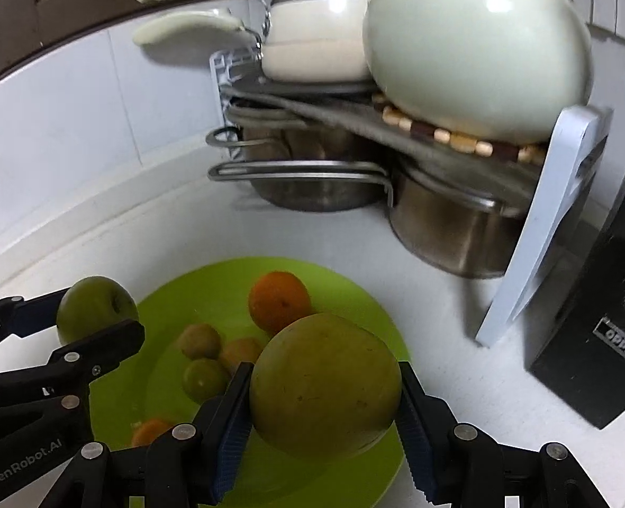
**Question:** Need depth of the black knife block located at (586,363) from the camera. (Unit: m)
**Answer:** 0.140 meters.

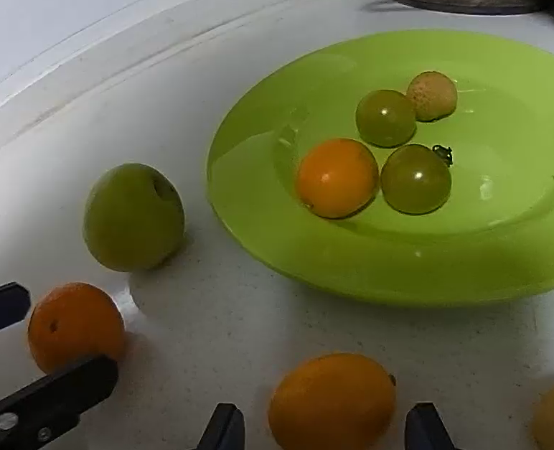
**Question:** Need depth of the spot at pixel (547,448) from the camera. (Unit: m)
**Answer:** 0.095 meters.

